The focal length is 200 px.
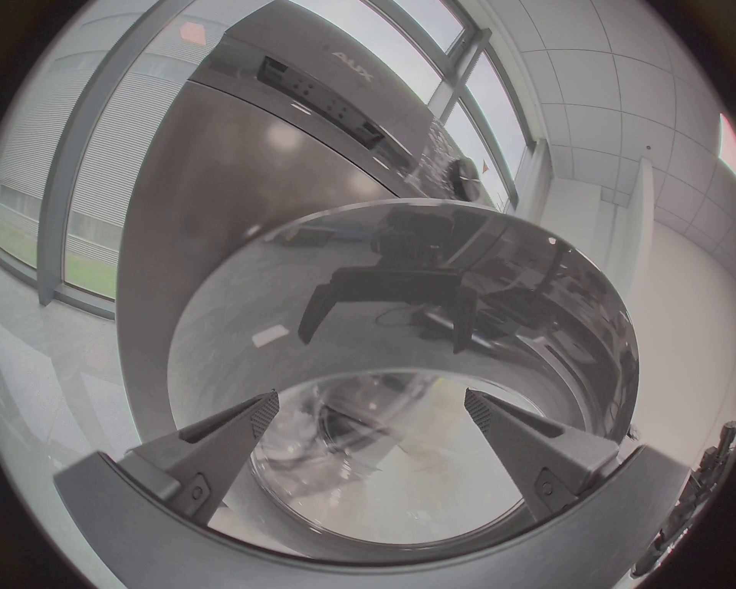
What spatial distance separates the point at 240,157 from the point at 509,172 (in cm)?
231.5

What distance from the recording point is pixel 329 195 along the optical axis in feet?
0.501

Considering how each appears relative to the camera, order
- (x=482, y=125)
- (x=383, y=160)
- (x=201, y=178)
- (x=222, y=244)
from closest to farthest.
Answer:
(x=201, y=178) < (x=222, y=244) < (x=383, y=160) < (x=482, y=125)

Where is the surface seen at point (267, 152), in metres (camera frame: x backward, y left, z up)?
(-0.115, 0.072, 0.102)

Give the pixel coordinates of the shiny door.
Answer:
(397,308)

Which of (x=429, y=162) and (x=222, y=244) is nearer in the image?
(x=222, y=244)

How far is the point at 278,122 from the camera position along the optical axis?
0.354 feet

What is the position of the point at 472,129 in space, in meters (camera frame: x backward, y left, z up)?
(-1.105, -0.777, 1.215)

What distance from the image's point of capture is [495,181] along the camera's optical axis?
1.507 m

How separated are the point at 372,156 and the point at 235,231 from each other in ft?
0.421

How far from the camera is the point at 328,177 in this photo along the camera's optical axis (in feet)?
0.476

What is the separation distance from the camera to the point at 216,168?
0.102 meters

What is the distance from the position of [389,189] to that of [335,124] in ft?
0.247

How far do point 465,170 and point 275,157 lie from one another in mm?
210

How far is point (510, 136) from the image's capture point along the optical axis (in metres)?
1.366

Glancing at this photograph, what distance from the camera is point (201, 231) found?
11.5 centimetres

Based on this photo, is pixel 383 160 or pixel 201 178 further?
pixel 383 160

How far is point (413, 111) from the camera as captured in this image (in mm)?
150
